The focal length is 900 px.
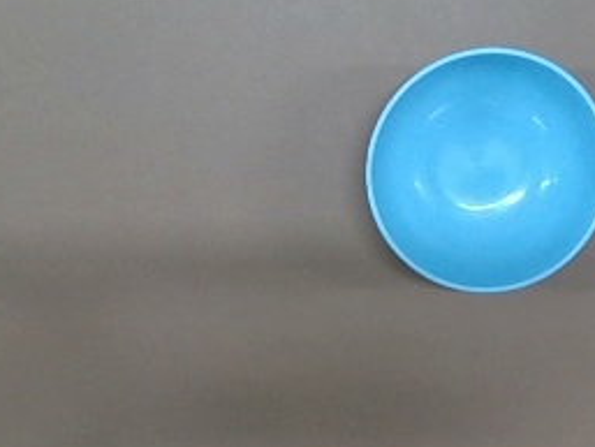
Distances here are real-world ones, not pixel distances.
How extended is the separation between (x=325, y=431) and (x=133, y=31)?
0.274 m

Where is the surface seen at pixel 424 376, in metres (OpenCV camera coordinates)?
(0.082, 0.098, 0.566)

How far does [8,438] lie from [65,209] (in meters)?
0.160

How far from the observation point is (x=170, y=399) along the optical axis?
1.898 ft

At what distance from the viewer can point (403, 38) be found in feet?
1.748

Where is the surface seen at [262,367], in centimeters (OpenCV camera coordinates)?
(-2.2, 9.2, 57.1)

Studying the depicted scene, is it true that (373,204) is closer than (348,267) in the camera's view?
Yes

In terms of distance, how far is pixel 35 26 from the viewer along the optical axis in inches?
21.40

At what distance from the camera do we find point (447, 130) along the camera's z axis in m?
0.525

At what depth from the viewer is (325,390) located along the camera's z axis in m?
0.571

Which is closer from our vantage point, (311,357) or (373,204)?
(373,204)

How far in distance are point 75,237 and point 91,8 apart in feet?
0.448

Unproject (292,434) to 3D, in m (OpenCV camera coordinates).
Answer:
(-0.003, 0.138, 0.578)

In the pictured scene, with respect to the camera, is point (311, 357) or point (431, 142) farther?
point (311, 357)

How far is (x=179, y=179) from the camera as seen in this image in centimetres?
55.4

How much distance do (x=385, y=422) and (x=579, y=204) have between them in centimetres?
18.8

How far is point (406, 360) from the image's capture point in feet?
1.853

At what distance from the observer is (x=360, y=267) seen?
557 mm

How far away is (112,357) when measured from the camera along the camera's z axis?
57.6cm

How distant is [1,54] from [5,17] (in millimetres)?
21

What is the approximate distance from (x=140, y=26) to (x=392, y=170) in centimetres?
16.9
